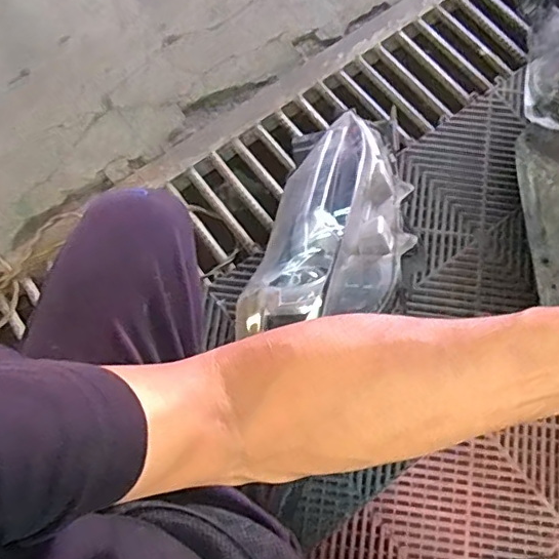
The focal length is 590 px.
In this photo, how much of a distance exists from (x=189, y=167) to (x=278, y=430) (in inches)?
29.36

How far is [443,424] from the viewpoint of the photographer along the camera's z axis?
0.30m

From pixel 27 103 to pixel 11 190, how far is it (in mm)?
154

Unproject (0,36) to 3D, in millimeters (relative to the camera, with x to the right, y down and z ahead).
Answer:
(-483, -423, 1057)

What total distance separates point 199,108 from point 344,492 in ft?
2.17

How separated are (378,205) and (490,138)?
1.077 feet

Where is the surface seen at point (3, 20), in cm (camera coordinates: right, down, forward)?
(-48.4, -45.7, 107.0)

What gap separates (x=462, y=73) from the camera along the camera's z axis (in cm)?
110.3

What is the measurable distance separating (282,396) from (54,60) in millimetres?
928

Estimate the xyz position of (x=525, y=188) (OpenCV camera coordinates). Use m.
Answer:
(0.349, -0.129, 0.811)

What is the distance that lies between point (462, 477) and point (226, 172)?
61.7 cm

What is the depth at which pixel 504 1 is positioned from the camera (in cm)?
111.2

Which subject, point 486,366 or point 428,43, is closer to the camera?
point 486,366

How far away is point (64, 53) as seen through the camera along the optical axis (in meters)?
1.03

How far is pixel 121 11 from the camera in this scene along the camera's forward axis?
1.03 meters

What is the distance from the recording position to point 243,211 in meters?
1.08

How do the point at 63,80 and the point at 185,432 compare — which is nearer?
the point at 185,432

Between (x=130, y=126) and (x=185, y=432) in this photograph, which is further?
(x=130, y=126)

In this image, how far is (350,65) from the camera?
103.8cm

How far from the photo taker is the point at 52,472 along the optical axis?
0.24 m

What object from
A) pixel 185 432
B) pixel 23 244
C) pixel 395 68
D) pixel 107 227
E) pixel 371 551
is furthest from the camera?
pixel 395 68

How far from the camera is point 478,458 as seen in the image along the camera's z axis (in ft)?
2.61

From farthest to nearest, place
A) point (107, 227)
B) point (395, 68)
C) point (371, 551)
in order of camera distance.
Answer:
point (395, 68)
point (371, 551)
point (107, 227)
